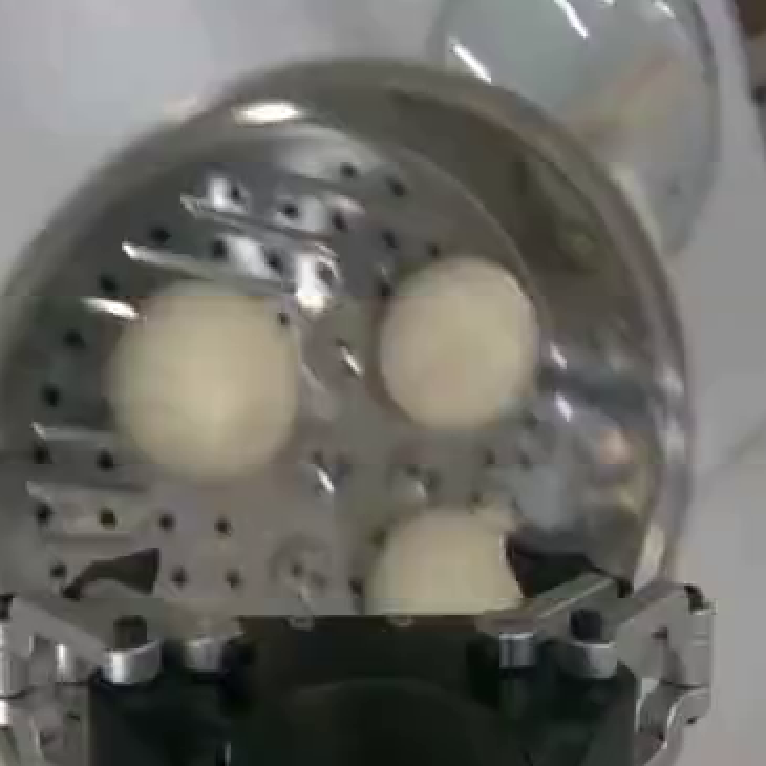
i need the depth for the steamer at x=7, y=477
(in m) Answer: Roughly 0.262 m
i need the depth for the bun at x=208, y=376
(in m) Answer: Roughly 0.239 m
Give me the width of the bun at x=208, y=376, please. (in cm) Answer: Roughly 6.9 cm
